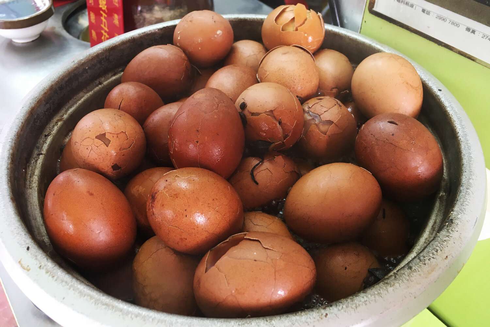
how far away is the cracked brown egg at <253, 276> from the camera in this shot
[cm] 22.1 cm
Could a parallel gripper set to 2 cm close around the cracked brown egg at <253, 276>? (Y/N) N
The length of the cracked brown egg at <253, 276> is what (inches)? 2.2 in
